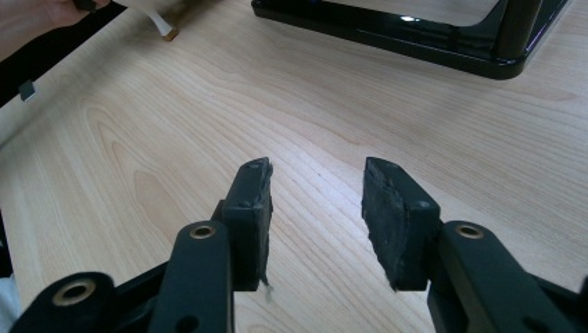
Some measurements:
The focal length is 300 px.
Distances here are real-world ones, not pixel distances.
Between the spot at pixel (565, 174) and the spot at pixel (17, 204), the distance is 44.4 cm.
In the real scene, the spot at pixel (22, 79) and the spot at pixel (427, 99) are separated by 57.0 cm, point to point.
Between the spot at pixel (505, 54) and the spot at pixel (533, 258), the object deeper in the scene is the spot at pixel (505, 54).
